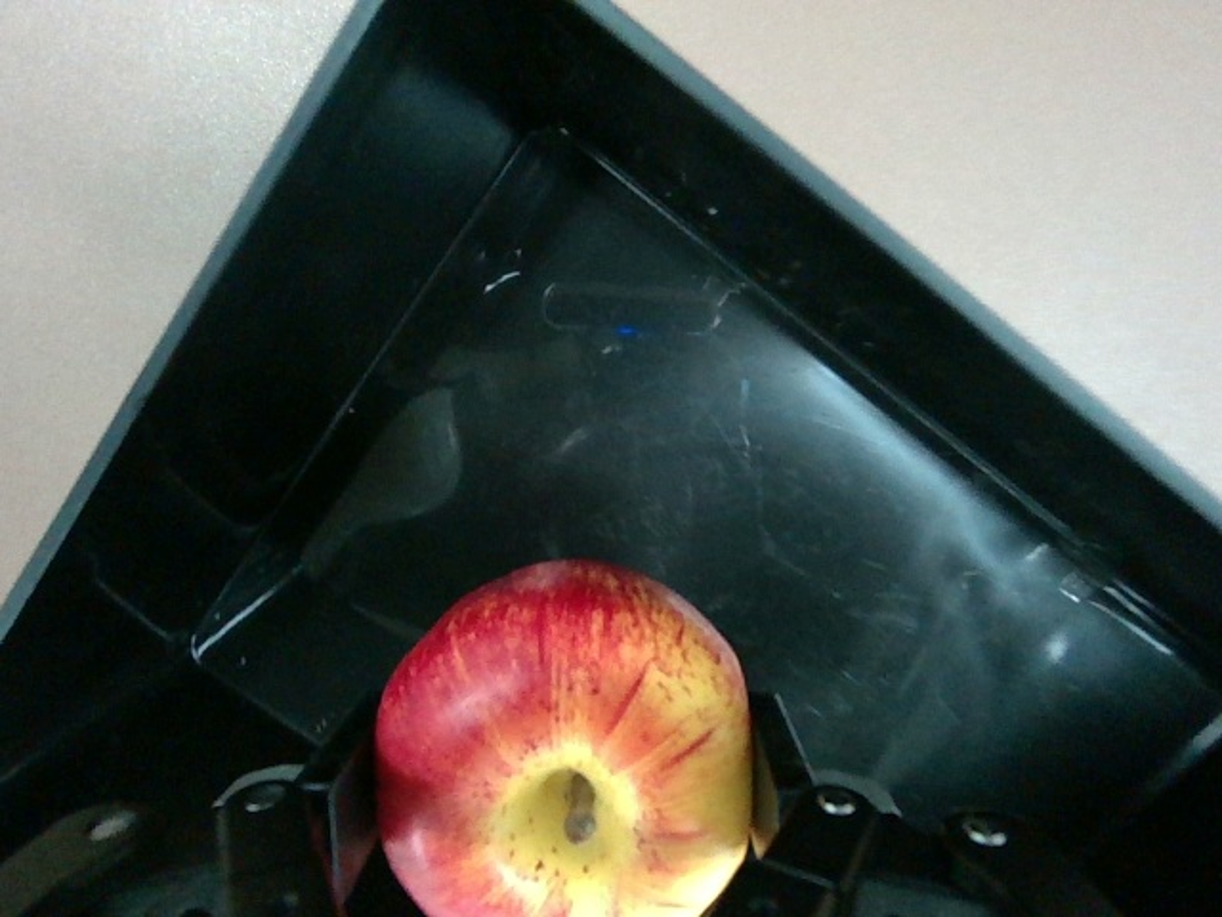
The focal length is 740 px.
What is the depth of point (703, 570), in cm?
24.5
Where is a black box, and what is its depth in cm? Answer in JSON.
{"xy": [766, 499], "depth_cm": 23.9}
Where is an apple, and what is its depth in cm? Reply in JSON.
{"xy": [564, 744], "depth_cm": 12.5}
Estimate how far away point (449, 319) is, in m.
0.231
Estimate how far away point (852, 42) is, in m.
0.211
